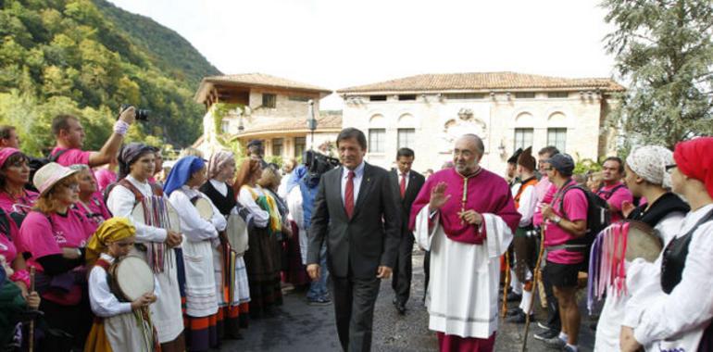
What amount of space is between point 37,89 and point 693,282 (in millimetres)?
58370

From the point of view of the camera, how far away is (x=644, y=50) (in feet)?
70.0

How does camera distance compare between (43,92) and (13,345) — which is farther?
(43,92)

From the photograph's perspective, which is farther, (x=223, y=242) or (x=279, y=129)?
(x=279, y=129)

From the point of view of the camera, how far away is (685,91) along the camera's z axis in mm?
20609

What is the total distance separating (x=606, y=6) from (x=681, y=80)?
5236mm

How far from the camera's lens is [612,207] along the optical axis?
5000 mm

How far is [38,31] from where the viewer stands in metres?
50.8

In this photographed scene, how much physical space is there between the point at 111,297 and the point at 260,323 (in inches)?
105

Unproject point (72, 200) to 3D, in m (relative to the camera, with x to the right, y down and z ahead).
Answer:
(-1.98, 0.17, 2.94)

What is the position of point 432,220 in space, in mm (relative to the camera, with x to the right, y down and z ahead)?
(686, 395, 3777)

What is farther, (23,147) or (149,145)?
(23,147)

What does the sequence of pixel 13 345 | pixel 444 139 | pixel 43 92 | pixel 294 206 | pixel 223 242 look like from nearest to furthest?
pixel 13 345 < pixel 223 242 < pixel 294 206 < pixel 444 139 < pixel 43 92

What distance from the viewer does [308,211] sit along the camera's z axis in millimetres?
6371

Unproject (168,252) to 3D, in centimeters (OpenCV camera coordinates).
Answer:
(-162, 65, 361)

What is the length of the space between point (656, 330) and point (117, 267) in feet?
10.4

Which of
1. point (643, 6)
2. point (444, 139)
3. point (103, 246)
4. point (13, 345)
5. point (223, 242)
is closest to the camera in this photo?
point (13, 345)

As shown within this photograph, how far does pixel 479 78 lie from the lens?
30875mm

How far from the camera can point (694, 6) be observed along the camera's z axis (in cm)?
2036

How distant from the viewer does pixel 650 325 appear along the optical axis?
1888 mm

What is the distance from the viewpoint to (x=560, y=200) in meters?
4.28

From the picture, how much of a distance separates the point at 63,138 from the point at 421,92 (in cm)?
2706

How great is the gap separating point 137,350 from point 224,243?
1763 millimetres
